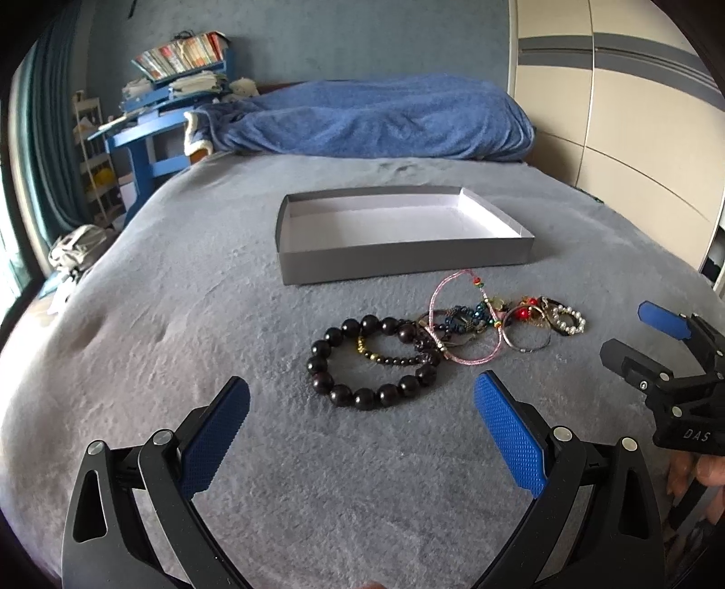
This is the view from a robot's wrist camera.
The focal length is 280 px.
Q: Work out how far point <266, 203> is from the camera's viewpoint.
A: around 0.459 m
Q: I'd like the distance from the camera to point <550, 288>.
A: around 0.267 m
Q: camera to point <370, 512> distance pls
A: around 0.112 m
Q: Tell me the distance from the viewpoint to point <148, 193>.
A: around 1.355 m
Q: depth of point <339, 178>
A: around 0.576 m
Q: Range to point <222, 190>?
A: around 0.536 m
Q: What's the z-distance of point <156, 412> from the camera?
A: around 0.146 m
